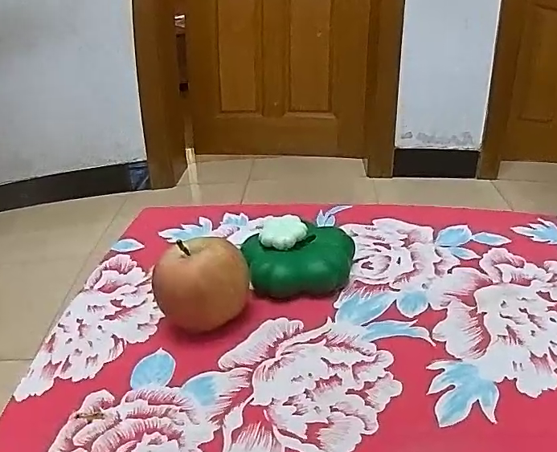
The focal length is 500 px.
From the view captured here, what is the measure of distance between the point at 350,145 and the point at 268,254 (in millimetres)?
1787

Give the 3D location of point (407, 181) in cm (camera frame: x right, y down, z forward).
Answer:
(49.8, -18.2, 190.9)

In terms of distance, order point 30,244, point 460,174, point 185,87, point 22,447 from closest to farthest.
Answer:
point 22,447
point 30,244
point 460,174
point 185,87

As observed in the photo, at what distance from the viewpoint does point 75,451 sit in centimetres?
26.6

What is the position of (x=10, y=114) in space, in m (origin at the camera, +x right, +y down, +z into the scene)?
(-1.166, -0.525, 1.873)

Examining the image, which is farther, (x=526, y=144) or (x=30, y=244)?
(x=526, y=144)

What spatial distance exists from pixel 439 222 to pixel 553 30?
188.3 cm

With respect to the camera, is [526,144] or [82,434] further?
[526,144]

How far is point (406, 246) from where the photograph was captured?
440mm

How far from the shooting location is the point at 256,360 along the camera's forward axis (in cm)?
32.5

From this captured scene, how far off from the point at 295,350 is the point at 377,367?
5.8 centimetres

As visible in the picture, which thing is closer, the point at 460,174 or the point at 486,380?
the point at 486,380

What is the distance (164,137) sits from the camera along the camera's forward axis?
6.404 ft

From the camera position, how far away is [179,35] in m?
2.114

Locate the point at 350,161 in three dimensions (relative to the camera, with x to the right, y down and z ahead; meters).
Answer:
(0.301, -0.279, 2.110)

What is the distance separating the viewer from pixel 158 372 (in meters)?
0.323

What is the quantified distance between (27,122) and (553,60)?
7.406 feet

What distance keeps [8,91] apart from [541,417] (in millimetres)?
2179

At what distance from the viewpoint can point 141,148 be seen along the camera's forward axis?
195.9cm

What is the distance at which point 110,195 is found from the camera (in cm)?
202.8

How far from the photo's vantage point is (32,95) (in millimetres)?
1840

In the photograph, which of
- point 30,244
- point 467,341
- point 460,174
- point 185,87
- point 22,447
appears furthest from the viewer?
point 185,87

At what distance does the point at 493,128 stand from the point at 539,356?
1748 millimetres
